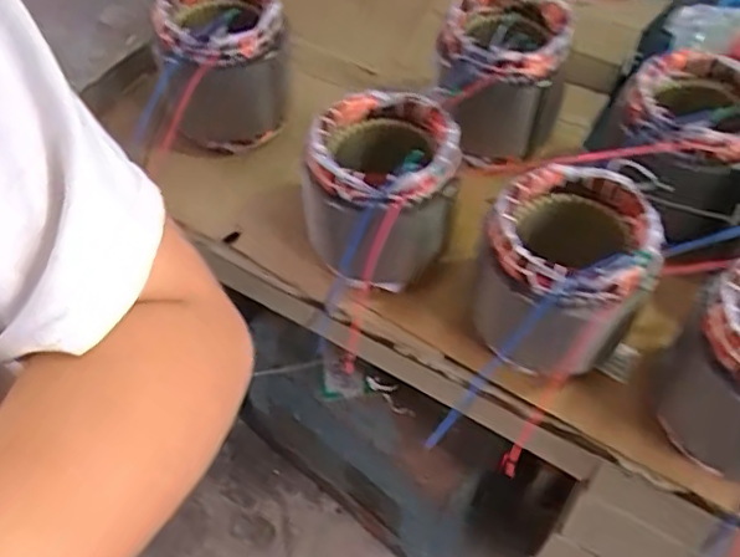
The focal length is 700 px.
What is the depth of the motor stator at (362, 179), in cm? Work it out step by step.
Opposite edges: (383, 90), (383, 290)
Actual span ~ 20.4 cm
Span in pixels = 290 - 90 = 200 px
Distance from the camera = focal length * actual span / span in pixels = 700 * 20.4 / 200 = 71.4 cm
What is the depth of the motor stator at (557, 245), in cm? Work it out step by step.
Opposite edges: (571, 165), (571, 374)
Actual span ~ 19.1 cm
Span in pixels = 374 - 165 = 209 px
Distance from the camera = focal length * actual span / span in pixels = 700 * 19.1 / 209 = 64.0 cm
